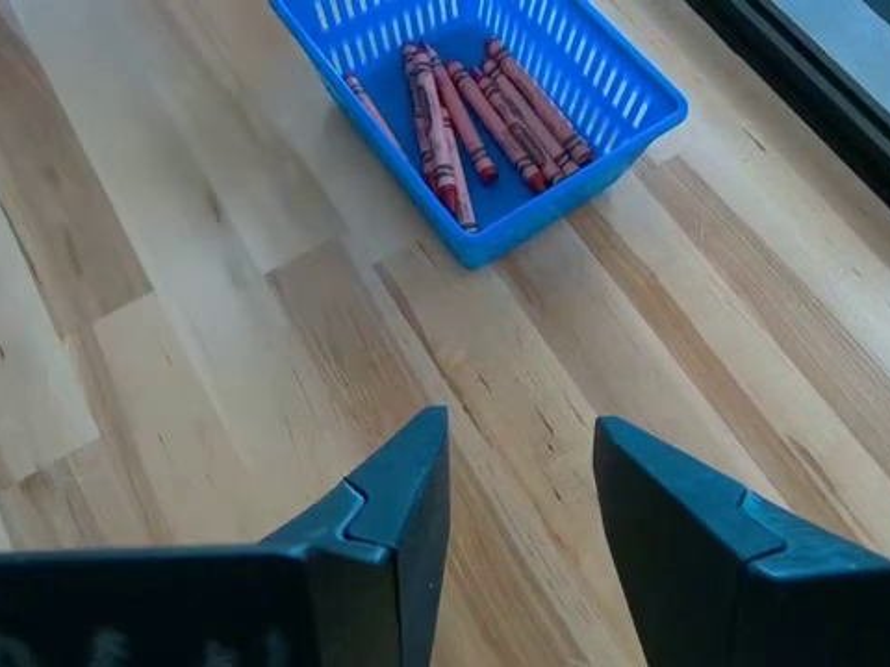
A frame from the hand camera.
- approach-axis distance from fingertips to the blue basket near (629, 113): 19.1 cm
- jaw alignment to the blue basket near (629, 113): right 5.5 cm / up 5.3 cm
